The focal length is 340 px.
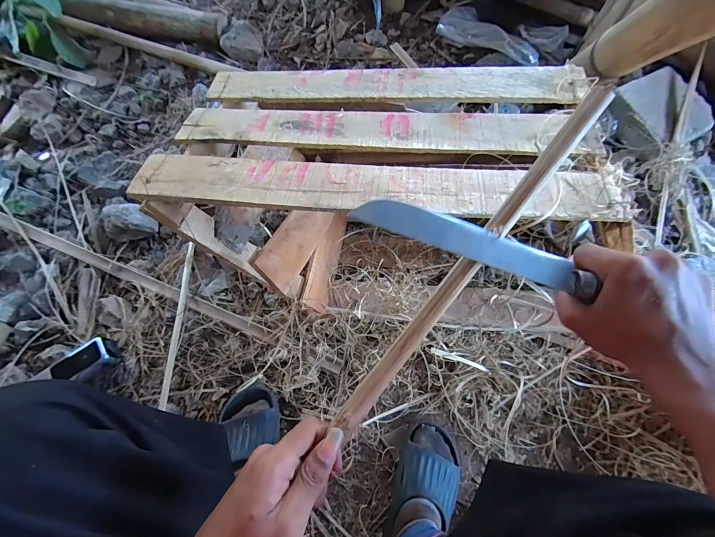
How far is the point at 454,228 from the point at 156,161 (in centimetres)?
41.4

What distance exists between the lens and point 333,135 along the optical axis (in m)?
0.488

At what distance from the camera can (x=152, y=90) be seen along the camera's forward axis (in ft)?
3.106

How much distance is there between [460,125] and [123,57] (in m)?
1.105

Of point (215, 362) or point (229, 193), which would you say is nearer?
point (229, 193)

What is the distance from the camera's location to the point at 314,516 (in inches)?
22.63

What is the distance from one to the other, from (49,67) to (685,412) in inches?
60.51

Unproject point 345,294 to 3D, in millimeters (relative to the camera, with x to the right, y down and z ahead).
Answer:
(-23, 50, 655)

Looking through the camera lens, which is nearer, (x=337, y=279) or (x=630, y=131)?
(x=337, y=279)

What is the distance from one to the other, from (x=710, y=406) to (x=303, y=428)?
272 mm

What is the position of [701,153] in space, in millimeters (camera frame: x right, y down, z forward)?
(924, -308, 909)

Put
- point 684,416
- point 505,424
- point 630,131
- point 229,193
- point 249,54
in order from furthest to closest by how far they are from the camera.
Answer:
point 249,54, point 630,131, point 505,424, point 229,193, point 684,416

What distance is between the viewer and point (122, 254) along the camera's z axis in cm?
74.7

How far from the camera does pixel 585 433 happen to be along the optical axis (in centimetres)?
60.5

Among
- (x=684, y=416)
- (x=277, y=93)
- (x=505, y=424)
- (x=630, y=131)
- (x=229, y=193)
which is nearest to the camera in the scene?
(x=684, y=416)

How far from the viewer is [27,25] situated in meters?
0.970

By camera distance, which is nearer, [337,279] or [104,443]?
[104,443]

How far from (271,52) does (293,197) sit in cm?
83.6

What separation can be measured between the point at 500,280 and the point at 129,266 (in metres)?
0.769

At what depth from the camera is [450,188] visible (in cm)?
41.6

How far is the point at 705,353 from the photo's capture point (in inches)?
9.09

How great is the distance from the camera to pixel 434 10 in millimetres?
1085

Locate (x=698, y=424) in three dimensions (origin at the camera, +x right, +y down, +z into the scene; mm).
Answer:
(223, 102, 221)
